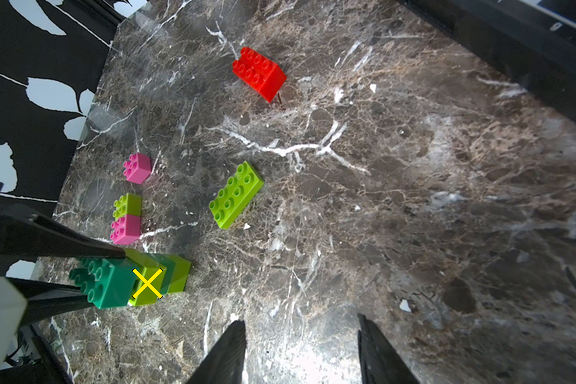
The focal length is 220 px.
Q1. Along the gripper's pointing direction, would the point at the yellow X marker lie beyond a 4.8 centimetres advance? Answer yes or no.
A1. yes

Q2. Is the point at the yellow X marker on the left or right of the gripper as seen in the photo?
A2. left

